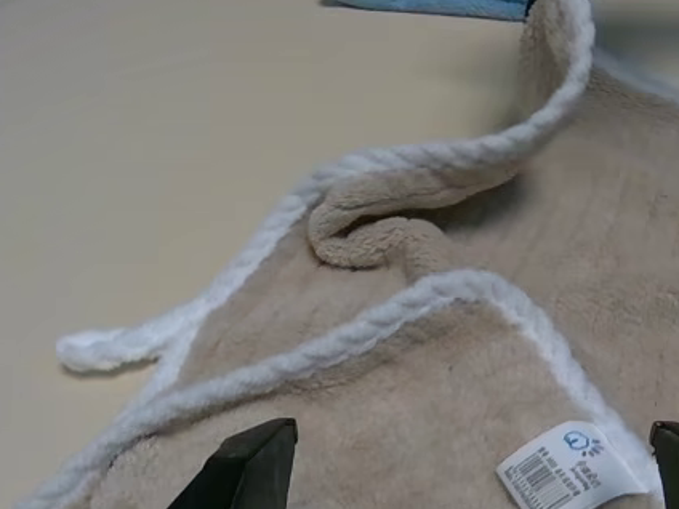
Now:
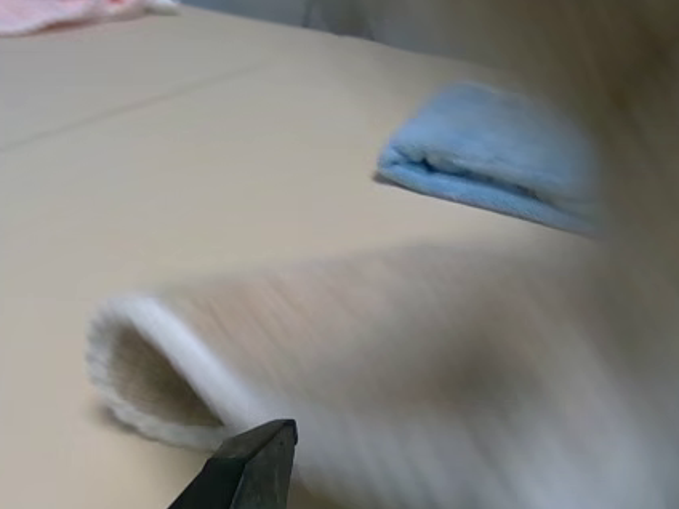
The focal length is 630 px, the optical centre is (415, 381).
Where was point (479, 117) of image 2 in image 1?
out of view
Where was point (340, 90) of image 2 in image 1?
out of view
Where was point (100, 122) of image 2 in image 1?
out of view
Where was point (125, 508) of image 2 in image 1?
[143, 302]
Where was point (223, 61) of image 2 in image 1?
out of view
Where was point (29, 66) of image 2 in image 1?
out of view
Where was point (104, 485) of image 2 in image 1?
[119, 287]
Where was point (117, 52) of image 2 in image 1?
out of view
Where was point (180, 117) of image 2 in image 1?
out of view
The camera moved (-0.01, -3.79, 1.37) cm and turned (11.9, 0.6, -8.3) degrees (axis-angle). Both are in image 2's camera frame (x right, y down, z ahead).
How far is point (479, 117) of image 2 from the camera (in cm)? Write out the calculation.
Match in image 1: out of view, so can't triangulate
Estimated depth ≈ 47.3 cm
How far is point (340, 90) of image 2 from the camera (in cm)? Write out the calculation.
Match in image 1: out of view, so can't triangulate
Estimated depth ≈ 62.2 cm
